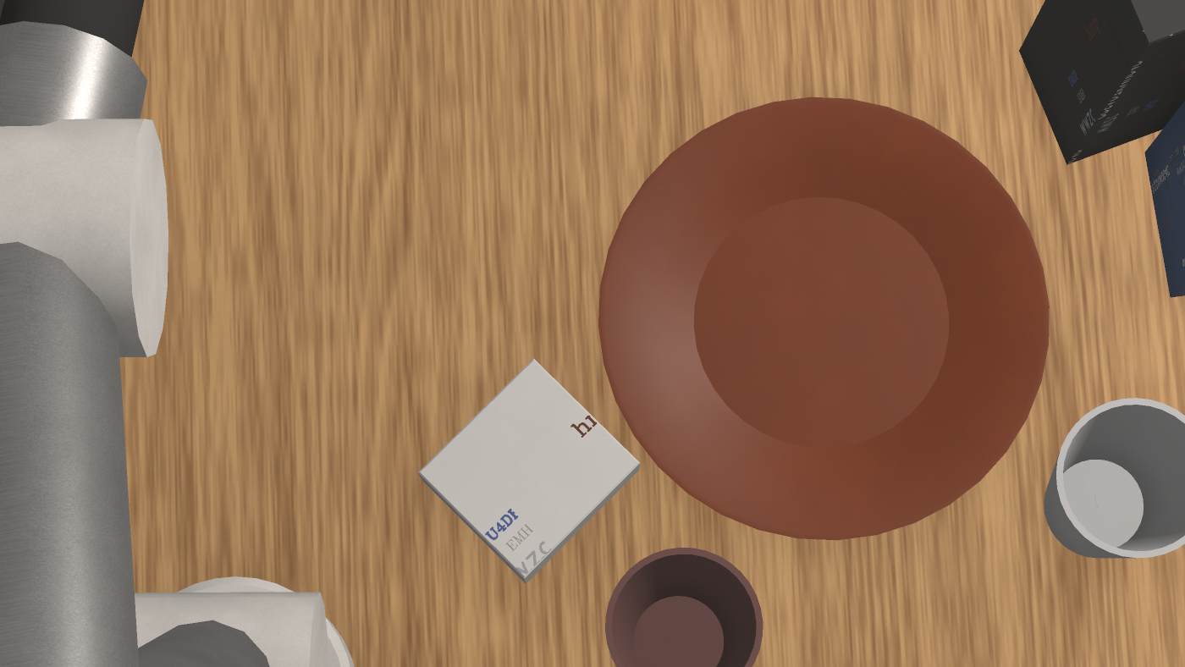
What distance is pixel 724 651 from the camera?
1.316 meters

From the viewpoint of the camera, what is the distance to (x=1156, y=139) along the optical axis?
1.342 meters

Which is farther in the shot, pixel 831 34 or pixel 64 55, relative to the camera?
pixel 831 34

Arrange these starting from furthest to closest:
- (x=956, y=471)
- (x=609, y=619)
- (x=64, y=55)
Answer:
(x=956, y=471), (x=609, y=619), (x=64, y=55)

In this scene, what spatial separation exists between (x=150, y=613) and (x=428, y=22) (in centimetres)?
34.5

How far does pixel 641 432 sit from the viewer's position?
1328 millimetres

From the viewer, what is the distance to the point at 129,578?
0.894 meters

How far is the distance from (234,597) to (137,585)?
126 mm

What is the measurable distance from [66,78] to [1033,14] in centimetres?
57.6

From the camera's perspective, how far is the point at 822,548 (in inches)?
52.61

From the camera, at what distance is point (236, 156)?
137.3 cm

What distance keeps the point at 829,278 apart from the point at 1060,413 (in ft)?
0.424

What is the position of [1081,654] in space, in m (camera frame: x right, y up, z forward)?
(0.233, -0.153, 1.327)

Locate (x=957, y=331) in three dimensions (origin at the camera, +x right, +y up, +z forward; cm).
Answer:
(17.7, 0.1, 135.0)

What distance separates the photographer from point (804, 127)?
1.358 m

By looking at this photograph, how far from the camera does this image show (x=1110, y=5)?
119.8cm

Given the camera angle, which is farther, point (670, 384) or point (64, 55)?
point (670, 384)

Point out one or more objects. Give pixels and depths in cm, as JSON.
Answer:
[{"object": "box", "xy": [529, 471], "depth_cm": 131.7}, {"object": "cup", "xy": [1121, 482], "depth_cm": 133.8}]
